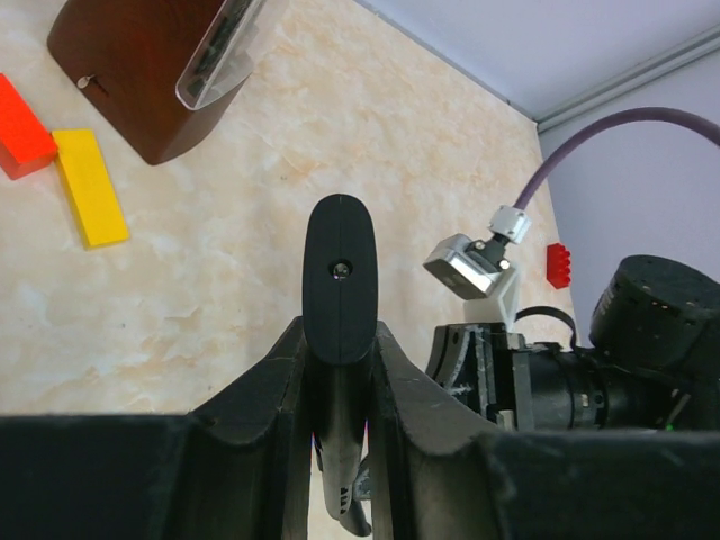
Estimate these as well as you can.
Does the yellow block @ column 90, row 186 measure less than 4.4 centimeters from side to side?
yes
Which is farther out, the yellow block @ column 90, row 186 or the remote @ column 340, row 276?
the yellow block
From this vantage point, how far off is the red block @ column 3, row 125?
27 centimeters
